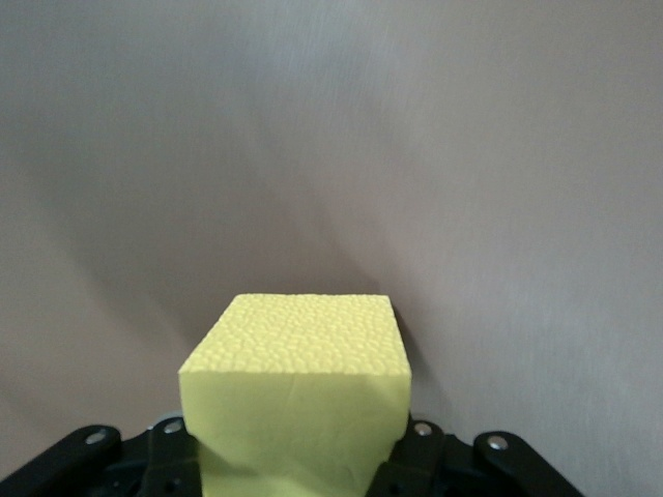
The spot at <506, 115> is 0 millimetres above the table.
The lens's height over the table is 167 millimetres.
